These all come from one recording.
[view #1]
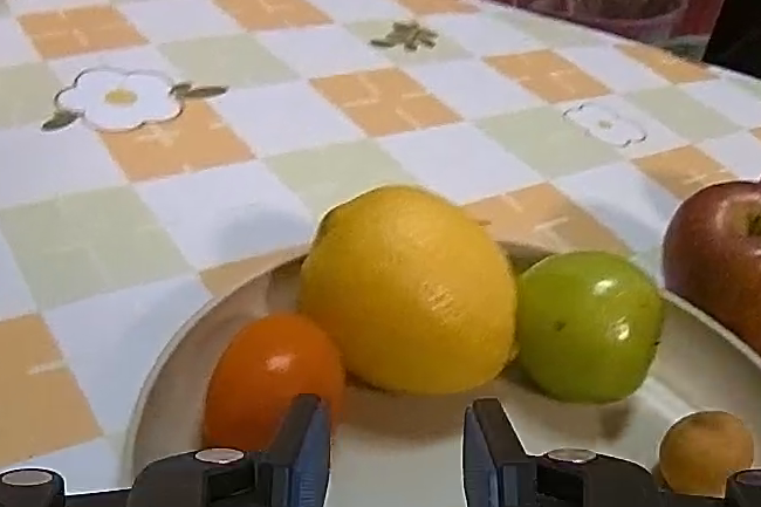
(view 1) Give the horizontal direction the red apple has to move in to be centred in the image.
Left.
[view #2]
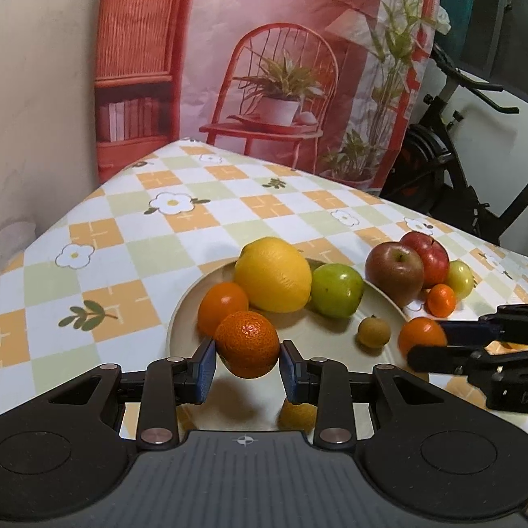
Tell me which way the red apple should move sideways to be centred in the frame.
Left.
